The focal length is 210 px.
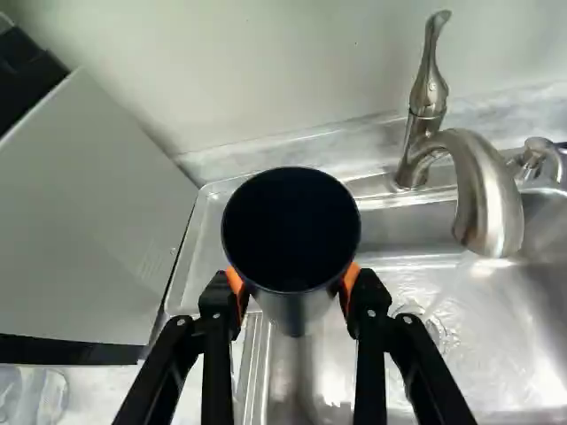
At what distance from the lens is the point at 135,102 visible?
41.5cm

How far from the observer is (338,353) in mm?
481

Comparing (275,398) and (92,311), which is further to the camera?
(275,398)

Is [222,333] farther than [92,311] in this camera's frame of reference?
No

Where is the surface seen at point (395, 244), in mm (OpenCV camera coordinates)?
(258, 59, 523)

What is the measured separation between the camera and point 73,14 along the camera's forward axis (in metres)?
0.294

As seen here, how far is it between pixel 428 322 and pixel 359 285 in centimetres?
46.7

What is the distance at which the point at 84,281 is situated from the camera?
28.0 cm

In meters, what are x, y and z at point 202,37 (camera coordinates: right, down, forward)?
(-0.139, -0.287, 0.324)

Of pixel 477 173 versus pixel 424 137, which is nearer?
pixel 477 173

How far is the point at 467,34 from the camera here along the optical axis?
0.998 ft

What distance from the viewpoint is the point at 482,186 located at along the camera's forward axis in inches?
6.92

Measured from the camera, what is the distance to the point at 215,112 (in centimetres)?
43.1

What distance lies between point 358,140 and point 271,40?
0.234 meters

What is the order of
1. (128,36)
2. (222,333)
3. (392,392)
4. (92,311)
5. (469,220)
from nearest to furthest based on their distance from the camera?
(222,333) < (469,220) < (92,311) < (128,36) < (392,392)

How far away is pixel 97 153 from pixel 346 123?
43.1 centimetres

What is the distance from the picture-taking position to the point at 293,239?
174 mm

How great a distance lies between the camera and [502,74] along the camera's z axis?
34.7 centimetres

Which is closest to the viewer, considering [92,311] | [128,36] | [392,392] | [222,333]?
[222,333]

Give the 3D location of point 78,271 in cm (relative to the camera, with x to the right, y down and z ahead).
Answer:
(-28.1, 6.6, 27.3)

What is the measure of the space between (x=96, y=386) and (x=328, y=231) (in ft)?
1.742

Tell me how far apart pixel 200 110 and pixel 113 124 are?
0.500 feet

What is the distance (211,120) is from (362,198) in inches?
14.05
